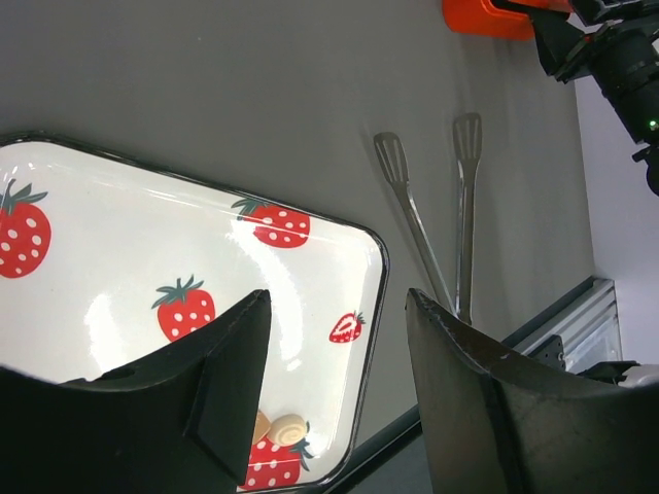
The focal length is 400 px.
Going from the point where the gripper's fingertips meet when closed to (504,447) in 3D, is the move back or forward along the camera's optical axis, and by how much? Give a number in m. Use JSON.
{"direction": "back", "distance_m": 0.089}

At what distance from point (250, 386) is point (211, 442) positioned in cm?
3.4

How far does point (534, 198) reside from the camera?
0.607 metres

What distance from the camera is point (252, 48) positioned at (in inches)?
13.96

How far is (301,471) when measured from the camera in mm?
395

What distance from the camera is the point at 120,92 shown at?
30.0 cm

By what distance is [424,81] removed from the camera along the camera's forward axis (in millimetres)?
470

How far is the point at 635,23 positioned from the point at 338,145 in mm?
333

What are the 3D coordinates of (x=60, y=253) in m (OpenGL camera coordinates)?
(-0.195, -0.004, -0.283)

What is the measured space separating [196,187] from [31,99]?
0.121 m

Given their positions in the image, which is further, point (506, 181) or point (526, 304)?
point (526, 304)

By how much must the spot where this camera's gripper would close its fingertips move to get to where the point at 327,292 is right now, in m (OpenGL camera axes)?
(-0.008, -0.027, -0.259)

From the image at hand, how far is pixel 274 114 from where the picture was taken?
0.369m

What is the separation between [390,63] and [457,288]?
0.285 m

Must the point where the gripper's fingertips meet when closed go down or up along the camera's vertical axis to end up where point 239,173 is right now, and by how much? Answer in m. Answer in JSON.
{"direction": "up", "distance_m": 0.084}

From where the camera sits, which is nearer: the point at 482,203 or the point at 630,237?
the point at 482,203

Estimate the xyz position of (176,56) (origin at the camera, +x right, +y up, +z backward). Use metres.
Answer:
(-0.127, 0.154, -0.320)

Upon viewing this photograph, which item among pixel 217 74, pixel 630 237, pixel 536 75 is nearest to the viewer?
pixel 217 74

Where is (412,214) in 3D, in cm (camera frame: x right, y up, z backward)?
(9.0, 3.8, -46.8)

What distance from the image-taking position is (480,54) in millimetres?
523

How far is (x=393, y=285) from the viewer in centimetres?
45.7

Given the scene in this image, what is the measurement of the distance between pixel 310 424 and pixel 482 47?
1.665 ft

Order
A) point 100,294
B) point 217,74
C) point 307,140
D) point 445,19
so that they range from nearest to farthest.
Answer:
point 100,294, point 217,74, point 307,140, point 445,19

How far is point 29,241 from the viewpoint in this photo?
27.2 cm

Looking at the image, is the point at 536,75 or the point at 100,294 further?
the point at 536,75

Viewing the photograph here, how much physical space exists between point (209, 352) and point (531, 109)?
0.640 metres

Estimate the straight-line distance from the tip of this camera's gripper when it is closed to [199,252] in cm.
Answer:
22.0
